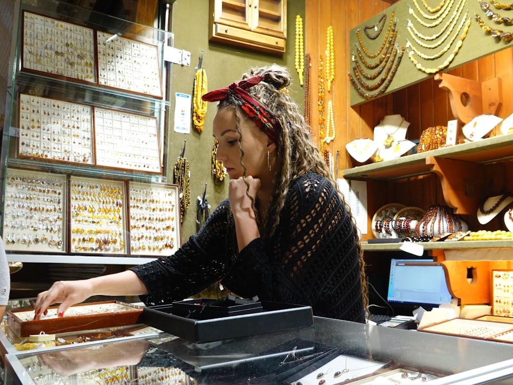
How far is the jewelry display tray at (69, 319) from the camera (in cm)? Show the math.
Endpoints: (8, 323), (142, 311)
Real span ≈ 23.2 cm
Span in the image = √((142 − 8)² + (323 − 311)²) = 135 px
Focal length ≈ 480 px
Depth = focal length × real span / span in the image = 480 × 23.2 / 135 = 82.5 cm
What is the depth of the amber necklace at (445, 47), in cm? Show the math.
Endpoints: (407, 25), (466, 25)
Real span ≈ 31.1 cm
Span in the image = 466 − 407 = 59 px
Depth = focal length × real span / span in the image = 480 × 31.1 / 59 = 253.0 cm
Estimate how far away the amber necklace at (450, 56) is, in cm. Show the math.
Endpoints: (408, 56), (470, 23)
Real span ≈ 37.1 cm
Span in the image = √((470 − 408)² + (56 − 23)²) = 70 px
Depth = focal length × real span / span in the image = 480 × 37.1 / 70 = 254.4 cm
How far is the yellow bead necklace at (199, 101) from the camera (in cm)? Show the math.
Endpoints: (201, 67), (199, 133)
Real span ≈ 38.1 cm
Span in the image = √((201 − 199)² + (133 − 67)²) = 66 px
Depth = focal length × real span / span in the image = 480 × 38.1 / 66 = 277.1 cm
